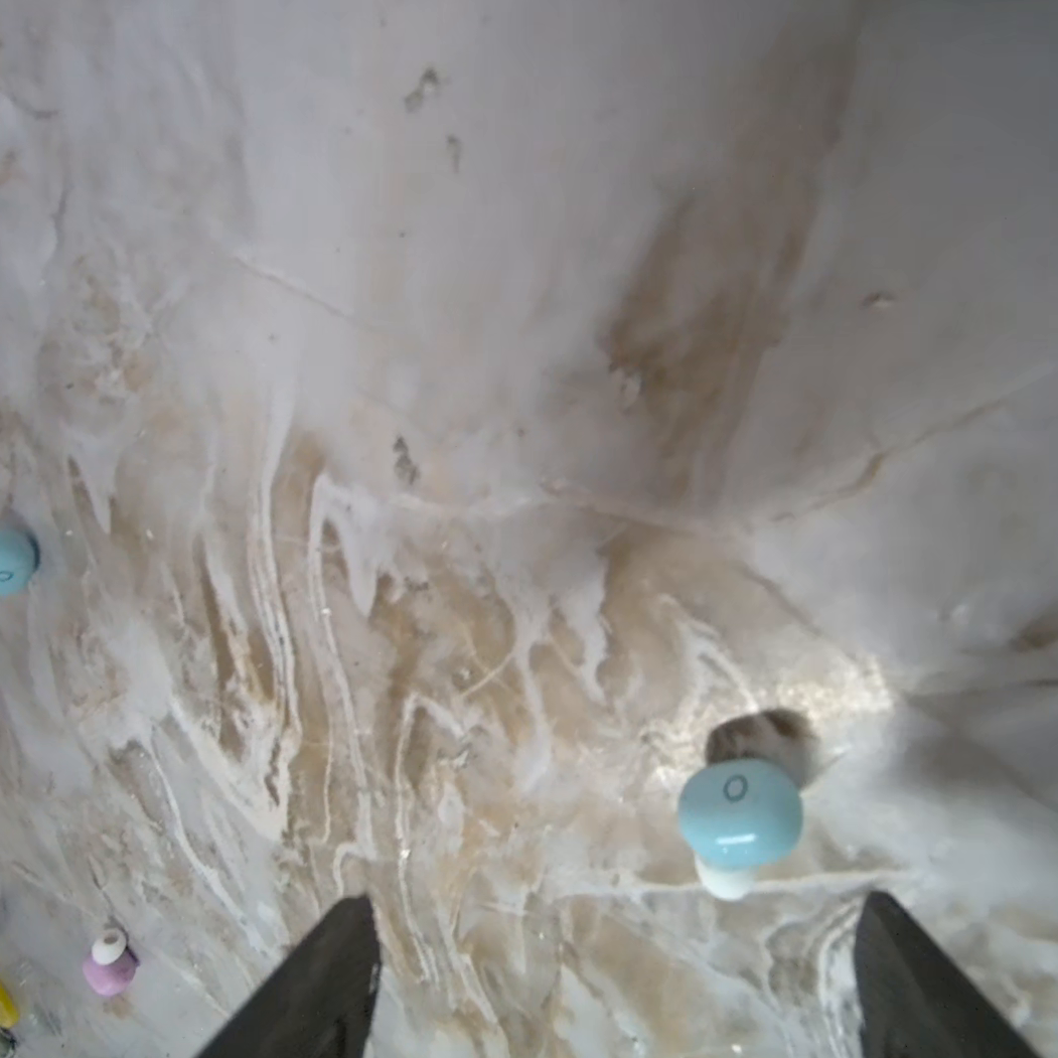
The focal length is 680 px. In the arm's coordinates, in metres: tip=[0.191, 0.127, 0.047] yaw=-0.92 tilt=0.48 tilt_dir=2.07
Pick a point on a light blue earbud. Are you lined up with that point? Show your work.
Light blue earbud: pixel (741, 809)
Spot straight below the gripper: (684, 818)
Error right in the image ≈ 0.009 m
Error up in the image ≈ 0.006 m
Image right, in the arm's axes = (cos(yaw), sin(yaw)) = (cos(-0.92), sin(-0.92)) = (0.606, -0.796)
Image up, in the arm's axes = (-sin(yaw), cos(yaw)) = (0.796, 0.606)
Move = error right × image right + error up × image up = 0.009 × (0.606, -0.796) + 0.006 × (0.796, 0.606) = (0.010, -0.004) m
Target = tip + move = (0.191, 0.127) + (0.010, -0.004) = (0.201, 0.123) m
Distance to move = √(0.010² + (-0.004)²) = 0.011 m
Lined up (within 0.02 m)? 0.011 < 0.02, so yes
